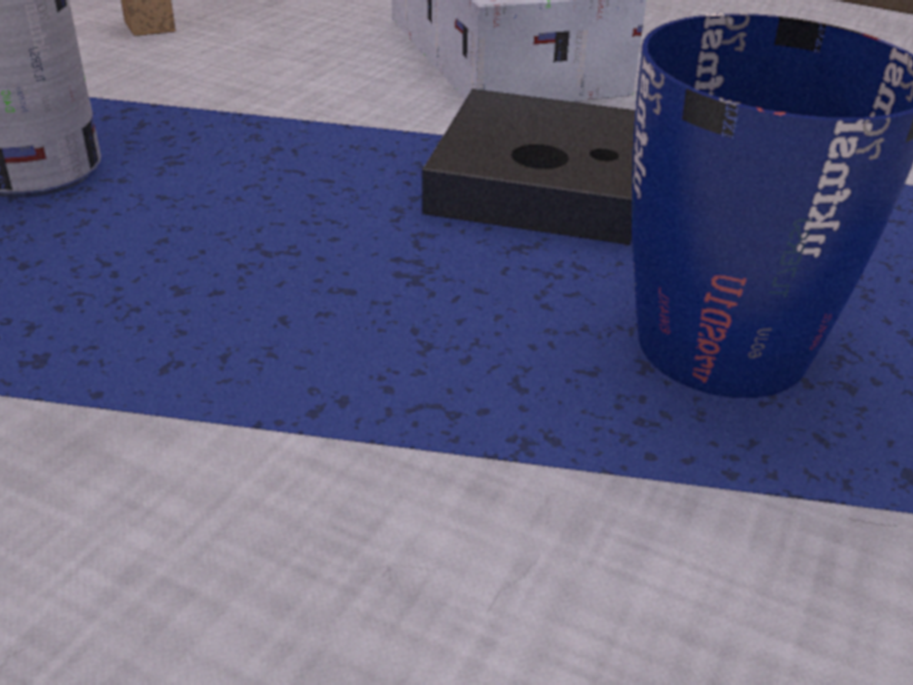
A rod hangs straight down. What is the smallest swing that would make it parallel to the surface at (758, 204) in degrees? 4 degrees
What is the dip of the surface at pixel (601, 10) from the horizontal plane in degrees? 90 degrees
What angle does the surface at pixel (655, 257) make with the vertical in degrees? 8 degrees
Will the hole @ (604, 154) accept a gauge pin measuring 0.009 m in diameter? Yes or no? yes
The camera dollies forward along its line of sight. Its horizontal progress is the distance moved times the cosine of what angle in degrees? 36 degrees
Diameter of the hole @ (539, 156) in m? 0.024 m
